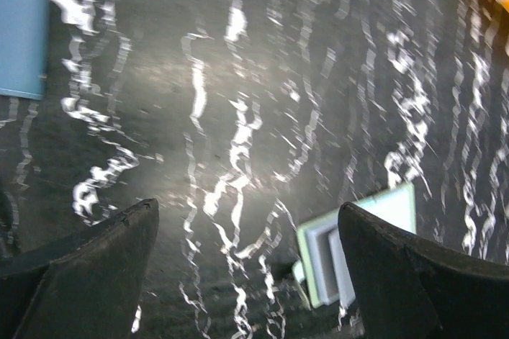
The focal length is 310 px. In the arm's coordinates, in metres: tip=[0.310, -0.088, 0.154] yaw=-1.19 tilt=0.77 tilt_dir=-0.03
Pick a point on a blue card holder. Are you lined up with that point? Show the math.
Blue card holder: at (0, 20)
Where the gripper would land, going straight down: (192, 161)
Gap right in the image ≈ -0.123 m
Gap up in the image ≈ 0.101 m
Image right, in the arm's axes = (cos(yaw), sin(yaw)) = (cos(-1.19), sin(-1.19)) = (0.372, -0.928)
Image up, in the arm's axes = (-sin(yaw), cos(yaw)) = (0.928, 0.372)
Move = gap right × image right + gap up × image up = -0.123 × (0.372, -0.928) + 0.101 × (0.928, 0.372) = (0.048, 0.152) m
Goal = tip + move = (0.310, -0.088) + (0.048, 0.152) = (0.358, 0.064) m
Distance to move = √(0.048² + 0.152²) = 0.159 m
Lined up (within 0.02 m)? 0.159 ≥ 0.02, so no
